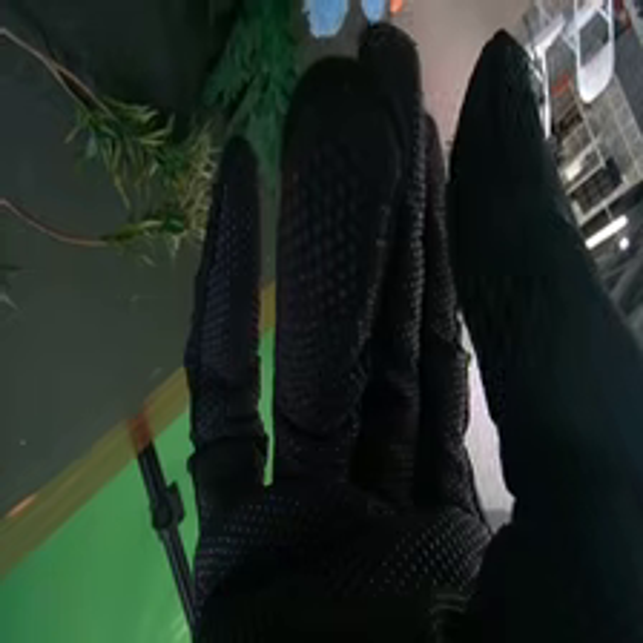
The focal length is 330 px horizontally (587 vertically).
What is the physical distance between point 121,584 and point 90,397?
3.532 feet

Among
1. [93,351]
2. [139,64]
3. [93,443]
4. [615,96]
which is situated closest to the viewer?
[139,64]

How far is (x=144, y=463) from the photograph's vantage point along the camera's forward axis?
0.412 metres

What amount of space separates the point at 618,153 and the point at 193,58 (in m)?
6.001

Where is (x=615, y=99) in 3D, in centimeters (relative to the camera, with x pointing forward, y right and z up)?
(437.9, 395.6, 168.7)

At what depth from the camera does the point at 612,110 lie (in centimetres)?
436.6

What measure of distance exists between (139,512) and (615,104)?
599.6cm

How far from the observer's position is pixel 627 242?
4365mm

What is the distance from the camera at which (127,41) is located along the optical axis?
0.107 m

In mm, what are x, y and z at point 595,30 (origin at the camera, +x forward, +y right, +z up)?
(2234, 1879, 1130)

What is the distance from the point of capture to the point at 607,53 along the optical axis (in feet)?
7.331

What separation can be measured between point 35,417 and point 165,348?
8.6 cm

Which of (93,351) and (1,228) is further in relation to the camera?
(93,351)

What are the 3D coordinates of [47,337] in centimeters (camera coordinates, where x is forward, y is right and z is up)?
(16.7, -14.4, -0.5)

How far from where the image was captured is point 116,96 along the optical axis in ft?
0.378

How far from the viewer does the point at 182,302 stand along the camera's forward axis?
0.245 metres

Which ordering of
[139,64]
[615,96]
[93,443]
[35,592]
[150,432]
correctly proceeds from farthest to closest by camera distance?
[615,96] → [35,592] → [150,432] → [93,443] → [139,64]

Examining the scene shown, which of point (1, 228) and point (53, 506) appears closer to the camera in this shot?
point (1, 228)

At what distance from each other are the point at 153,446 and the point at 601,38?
9.958 ft

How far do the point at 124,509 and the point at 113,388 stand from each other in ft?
3.427

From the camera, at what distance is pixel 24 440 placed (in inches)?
8.27

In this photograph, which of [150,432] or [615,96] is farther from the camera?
[615,96]

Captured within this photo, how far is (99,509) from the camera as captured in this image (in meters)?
1.081
